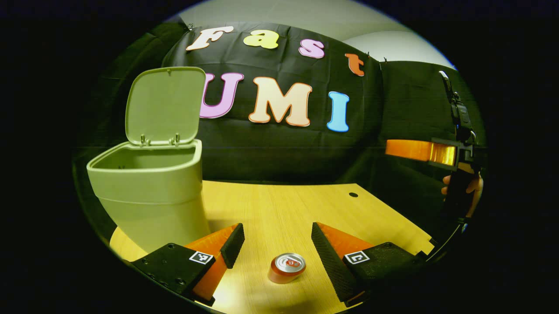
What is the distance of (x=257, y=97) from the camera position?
25.71 inches

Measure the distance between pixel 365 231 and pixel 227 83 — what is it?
952 mm

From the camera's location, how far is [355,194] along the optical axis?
1.950 feet

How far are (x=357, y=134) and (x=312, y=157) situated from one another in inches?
14.12

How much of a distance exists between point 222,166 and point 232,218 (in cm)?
42.4

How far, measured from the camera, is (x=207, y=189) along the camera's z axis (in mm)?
506

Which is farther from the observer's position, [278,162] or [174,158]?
[278,162]

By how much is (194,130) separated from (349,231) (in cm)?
53.4

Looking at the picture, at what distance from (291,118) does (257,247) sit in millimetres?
674

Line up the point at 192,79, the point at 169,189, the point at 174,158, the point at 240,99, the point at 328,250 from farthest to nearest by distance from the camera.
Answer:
the point at 240,99 > the point at 174,158 > the point at 192,79 > the point at 169,189 > the point at 328,250

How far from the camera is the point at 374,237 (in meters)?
0.293

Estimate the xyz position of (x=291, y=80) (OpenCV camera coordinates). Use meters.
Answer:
(0.067, -0.496, 0.659)

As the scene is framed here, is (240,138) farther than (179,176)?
Yes

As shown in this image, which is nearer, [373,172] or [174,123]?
[174,123]

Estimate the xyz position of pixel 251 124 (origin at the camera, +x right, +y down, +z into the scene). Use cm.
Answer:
(-14.4, -19.6, 68.5)

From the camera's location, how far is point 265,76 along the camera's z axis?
62.9cm

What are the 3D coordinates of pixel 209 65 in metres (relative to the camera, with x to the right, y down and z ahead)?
(-0.396, -0.601, 0.535)

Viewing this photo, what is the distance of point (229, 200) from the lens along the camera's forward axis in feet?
1.512

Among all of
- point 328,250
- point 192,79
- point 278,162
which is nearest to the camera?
point 328,250

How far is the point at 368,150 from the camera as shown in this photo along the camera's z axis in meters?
0.798

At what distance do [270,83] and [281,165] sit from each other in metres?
0.524

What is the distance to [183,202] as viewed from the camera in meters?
0.133

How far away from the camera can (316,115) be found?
0.728 m
